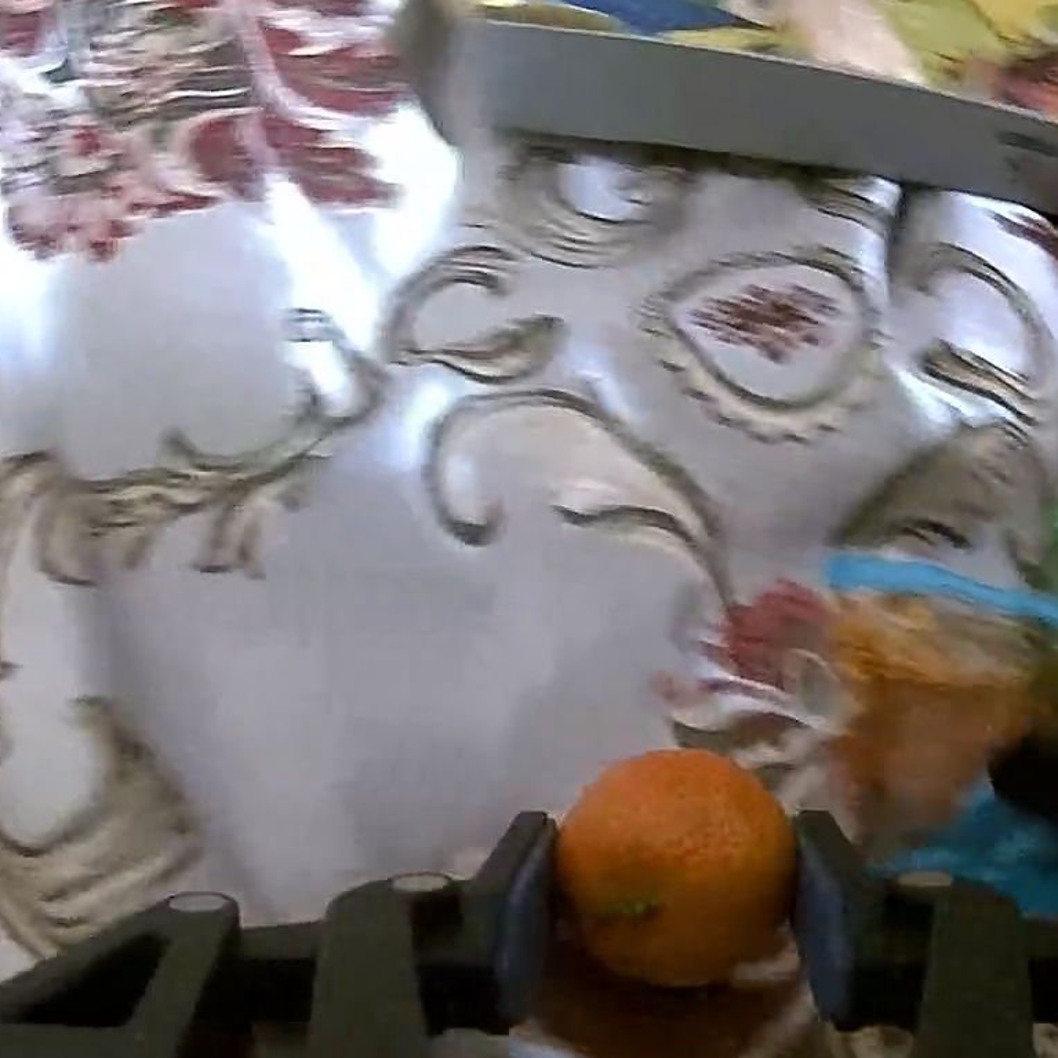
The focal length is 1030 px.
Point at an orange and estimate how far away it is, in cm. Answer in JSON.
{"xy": [675, 864], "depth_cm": 13.3}
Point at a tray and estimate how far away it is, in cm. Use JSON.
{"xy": [883, 135], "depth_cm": 27.8}
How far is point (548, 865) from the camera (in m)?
0.137
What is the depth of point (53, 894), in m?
0.116
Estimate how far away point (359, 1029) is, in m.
0.072
